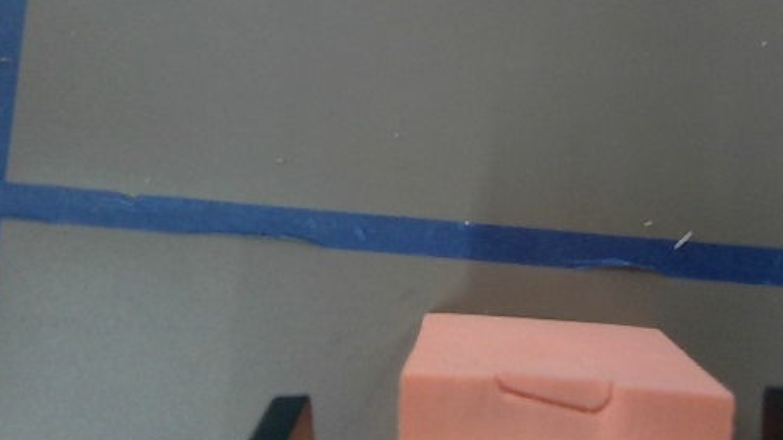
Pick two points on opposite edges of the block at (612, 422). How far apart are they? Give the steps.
True span ≈ 6.0 cm
Edges: (399, 417), (730, 426)
Apparent span = √((730 - 399)² + (426 - 417)²) = 331 px
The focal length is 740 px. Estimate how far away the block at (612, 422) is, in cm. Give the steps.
Distance from the camera = focal length × true span / apparent span = 740 × 6.0 / 331 = 13.4 cm
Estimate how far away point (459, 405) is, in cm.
13.4
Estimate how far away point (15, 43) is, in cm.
19.8
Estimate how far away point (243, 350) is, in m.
0.19
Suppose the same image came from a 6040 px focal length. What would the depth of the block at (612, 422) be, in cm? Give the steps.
Distance from the camera = focal length × true span / apparent span = 6040 × 6.0 / 331 = 109.5 cm
